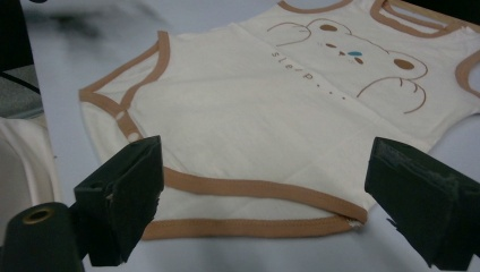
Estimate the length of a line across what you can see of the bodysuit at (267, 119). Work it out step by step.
Physical span: about 33.6 cm
Endpoints: (84, 122), (467, 116)
Span in the image = sqrt((467 - 84)^2 + (122 - 116)^2) = 383 px
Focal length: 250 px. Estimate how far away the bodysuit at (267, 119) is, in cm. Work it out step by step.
Depth = focal length * physical span / span in the image = 250 * 33.6 / 383 = 21.9 cm
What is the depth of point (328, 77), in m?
0.257
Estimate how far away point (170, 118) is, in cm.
21.3
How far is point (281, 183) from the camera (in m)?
0.172
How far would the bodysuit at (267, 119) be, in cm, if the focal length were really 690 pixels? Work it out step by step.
Depth = focal length * physical span / span in the image = 690 * 33.6 / 383 = 60.5 cm
